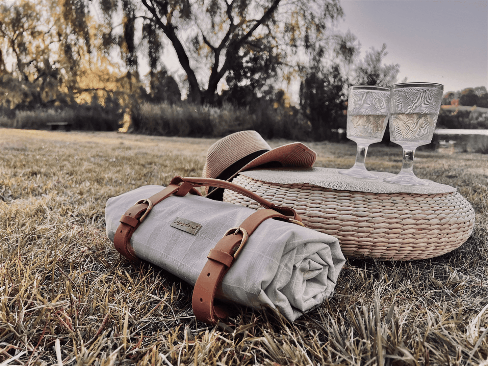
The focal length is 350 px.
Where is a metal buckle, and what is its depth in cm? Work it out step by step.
Pixel: (242, 240)
Edges: (236, 226), (238, 255)
Apparent size = √((238 − 236)² + (255 − 226)²) = 29 px
Real size ≈ 3.4 cm
Depth = focal length × real size ÷ apparent size = 350 × 3.4 ÷ 29 = 41.0 cm
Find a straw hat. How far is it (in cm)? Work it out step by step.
Pixel: (251, 157)
Edges: (205, 164), (314, 151)
Apparent size = √((314 − 205)² + (164 − 151)²) = 110 px
Real size ≈ 25.4 cm
Depth = focal length × real size ÷ apparent size = 350 × 25.4 ÷ 110 = 80.8 cm
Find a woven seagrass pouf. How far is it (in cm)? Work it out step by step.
Pixel: (368, 212)
Edges: (225, 191), (469, 232)
Apparent size = √((469 − 225)² + (232 − 191)²) = 247 px
Real size ≈ 38.9 cm
Depth = focal length × real size ÷ apparent size = 350 × 38.9 ÷ 247 = 55.1 cm
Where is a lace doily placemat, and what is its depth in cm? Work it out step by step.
Pixel: (342, 180)
Edges: (241, 172), (455, 190)
Apparent size = √((455 − 241)² + (190 − 172)²) = 215 px
Real size ≈ 36.5 cm
Depth = focal length × real size ÷ apparent size = 350 × 36.5 ÷ 215 = 59.4 cm
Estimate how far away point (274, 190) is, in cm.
59.6
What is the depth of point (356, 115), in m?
0.619
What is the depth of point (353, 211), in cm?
53.4
